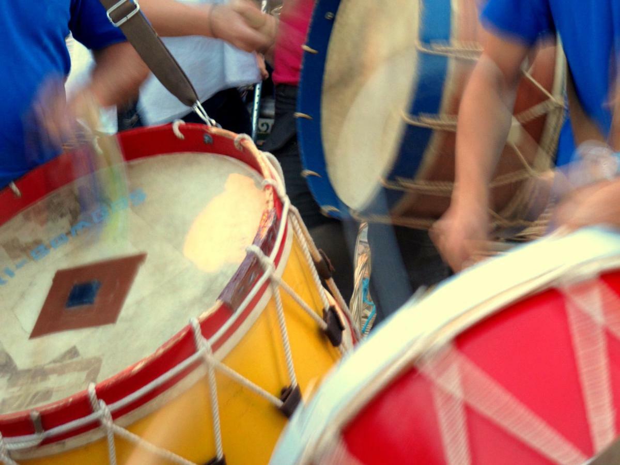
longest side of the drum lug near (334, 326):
0.05 m
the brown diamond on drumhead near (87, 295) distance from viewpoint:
1.31 m
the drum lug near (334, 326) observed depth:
1.33 m
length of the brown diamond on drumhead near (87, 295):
0.17 m
